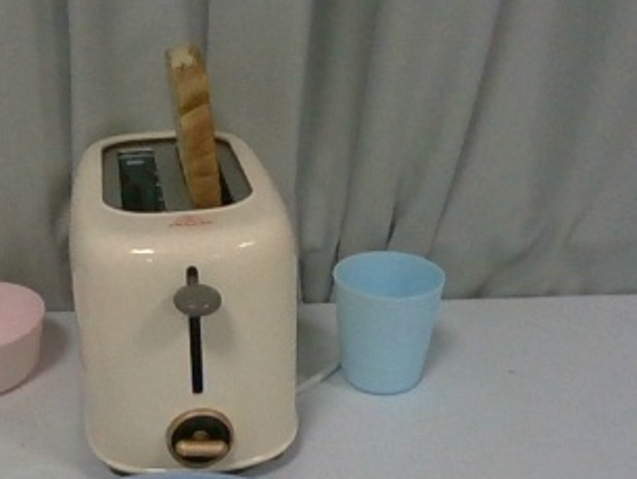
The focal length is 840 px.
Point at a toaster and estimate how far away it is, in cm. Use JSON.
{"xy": [184, 289], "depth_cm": 43.1}
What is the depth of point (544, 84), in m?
0.60
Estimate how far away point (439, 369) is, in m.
0.62
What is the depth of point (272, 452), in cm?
50.8
